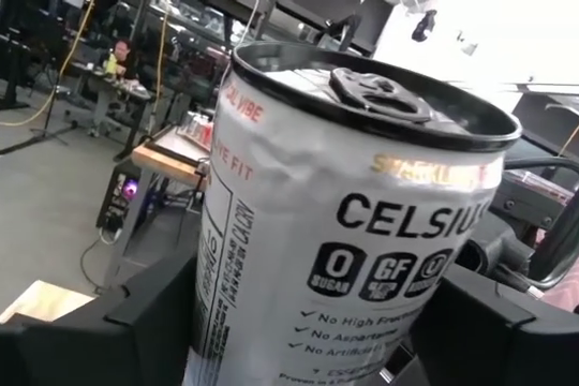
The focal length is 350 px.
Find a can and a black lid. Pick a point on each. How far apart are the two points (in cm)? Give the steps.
Can: at (358, 148), depth ≈ 5.2 cm
Black lid: at (380, 98), depth ≈ 7.4 cm
Difference in the image plane ≈ 1.8 cm
Depth difference = 7.4 - 5.2 = 2.2 cm
Total distance = sqrt(difference in the image plane^2 + depth difference^2) = sqrt(1.8^2 + 2.2^2) = 2.8 cm
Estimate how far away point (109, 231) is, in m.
2.310
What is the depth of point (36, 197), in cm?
230.6
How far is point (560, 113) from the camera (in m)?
3.093
